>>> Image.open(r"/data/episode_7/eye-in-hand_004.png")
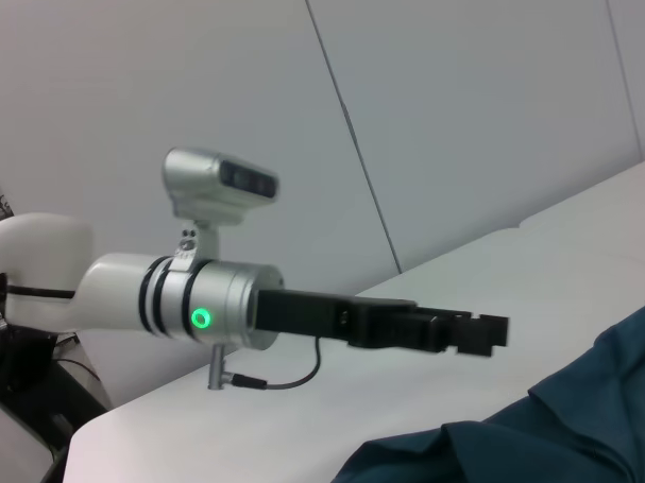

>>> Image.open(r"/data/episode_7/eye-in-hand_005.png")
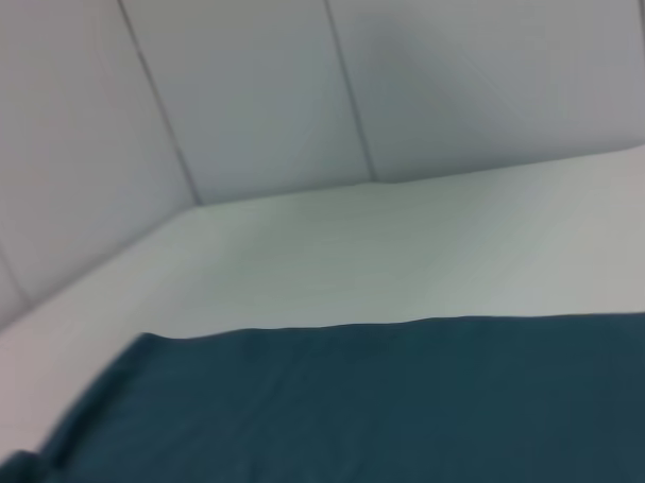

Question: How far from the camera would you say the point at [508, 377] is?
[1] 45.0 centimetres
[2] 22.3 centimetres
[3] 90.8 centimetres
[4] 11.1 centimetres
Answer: 1

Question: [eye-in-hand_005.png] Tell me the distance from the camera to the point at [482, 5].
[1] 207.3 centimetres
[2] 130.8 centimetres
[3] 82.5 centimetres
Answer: 3

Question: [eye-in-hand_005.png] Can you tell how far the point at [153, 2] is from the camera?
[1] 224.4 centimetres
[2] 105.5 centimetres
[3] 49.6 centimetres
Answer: 2

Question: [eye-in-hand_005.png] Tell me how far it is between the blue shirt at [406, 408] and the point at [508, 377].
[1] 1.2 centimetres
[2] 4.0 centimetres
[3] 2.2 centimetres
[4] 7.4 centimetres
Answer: 4

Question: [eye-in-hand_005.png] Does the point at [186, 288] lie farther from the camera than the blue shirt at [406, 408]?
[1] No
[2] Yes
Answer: 2

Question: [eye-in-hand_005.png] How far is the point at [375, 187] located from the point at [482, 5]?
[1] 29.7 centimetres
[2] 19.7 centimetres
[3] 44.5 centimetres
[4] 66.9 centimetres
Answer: 1

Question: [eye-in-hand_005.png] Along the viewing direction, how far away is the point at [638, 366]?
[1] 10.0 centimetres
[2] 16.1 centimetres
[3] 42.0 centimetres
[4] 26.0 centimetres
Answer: 3

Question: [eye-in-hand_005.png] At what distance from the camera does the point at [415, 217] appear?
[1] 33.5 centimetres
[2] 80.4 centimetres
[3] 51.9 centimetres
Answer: 2

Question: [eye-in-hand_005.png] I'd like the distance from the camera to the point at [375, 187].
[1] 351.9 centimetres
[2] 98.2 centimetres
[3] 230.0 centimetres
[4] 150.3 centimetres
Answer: 2

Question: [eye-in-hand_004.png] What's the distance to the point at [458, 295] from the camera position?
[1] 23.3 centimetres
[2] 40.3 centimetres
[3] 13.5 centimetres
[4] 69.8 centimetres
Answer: 4

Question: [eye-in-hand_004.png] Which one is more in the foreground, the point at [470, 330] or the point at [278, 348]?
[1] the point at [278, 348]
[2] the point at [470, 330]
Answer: 2

